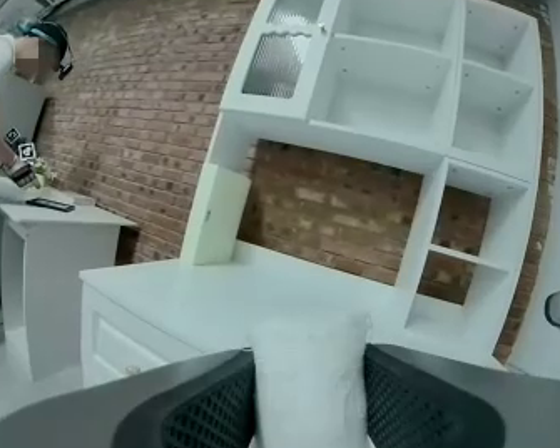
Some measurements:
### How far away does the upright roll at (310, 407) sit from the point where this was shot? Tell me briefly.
I'd say 0.079 metres.

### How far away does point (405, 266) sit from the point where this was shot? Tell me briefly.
I'd say 0.740 metres.

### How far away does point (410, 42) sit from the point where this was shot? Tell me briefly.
I'd say 0.831 metres.

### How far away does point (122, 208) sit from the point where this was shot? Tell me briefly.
I'd say 1.263 metres.

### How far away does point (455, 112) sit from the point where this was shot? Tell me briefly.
I'd say 0.581 metres.

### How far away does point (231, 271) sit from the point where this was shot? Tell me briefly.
I'd say 0.813 metres.

